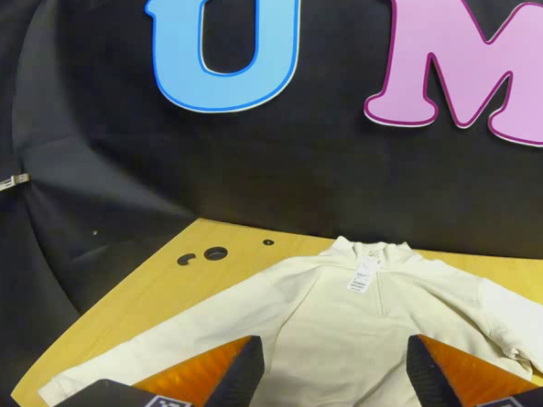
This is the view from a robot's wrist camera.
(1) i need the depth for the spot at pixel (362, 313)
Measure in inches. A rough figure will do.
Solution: roughly 17 in
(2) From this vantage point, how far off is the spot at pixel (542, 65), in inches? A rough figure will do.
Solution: roughly 10 in
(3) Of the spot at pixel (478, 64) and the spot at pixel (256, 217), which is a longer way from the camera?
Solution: the spot at pixel (256, 217)
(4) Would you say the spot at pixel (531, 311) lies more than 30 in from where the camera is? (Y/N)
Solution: N
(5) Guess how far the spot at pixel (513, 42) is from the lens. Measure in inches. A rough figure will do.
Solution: roughly 10 in
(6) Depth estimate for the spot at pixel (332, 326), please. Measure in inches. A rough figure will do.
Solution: roughly 16 in
